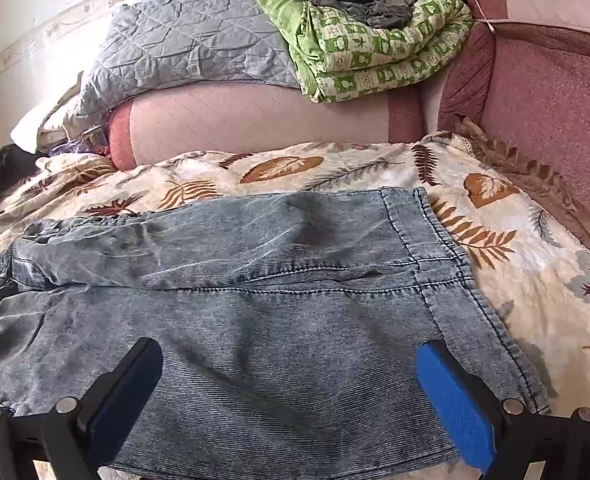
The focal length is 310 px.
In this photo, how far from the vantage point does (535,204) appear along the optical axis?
394 millimetres

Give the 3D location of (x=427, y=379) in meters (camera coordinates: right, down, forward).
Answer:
(0.049, 0.050, 0.096)

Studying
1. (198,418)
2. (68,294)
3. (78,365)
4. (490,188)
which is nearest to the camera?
(198,418)

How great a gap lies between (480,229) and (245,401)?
1.114ft

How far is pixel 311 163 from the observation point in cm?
54.5

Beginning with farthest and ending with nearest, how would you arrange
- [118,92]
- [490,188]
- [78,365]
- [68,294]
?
[118,92]
[490,188]
[68,294]
[78,365]

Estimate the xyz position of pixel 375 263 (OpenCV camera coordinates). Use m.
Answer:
(0.078, 0.023, 0.289)

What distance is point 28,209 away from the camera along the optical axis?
1.538 feet

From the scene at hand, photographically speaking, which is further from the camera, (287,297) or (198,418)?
(287,297)

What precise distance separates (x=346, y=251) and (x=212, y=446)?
21.4cm

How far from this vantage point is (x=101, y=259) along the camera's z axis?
0.276 meters

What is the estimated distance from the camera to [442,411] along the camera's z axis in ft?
0.262

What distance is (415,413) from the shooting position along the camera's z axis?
0.152m

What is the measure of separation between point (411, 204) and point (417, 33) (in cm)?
42.9

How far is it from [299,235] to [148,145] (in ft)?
1.802

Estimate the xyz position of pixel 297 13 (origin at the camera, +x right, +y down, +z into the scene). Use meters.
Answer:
(0.009, -0.489, 0.529)

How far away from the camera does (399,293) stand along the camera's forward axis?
0.251m

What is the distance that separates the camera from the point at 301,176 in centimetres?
49.2

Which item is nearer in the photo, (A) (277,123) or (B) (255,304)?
(B) (255,304)

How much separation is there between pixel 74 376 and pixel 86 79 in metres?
0.741

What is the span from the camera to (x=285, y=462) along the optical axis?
0.461 feet

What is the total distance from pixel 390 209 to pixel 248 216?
0.171 metres

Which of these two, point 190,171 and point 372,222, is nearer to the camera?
point 372,222
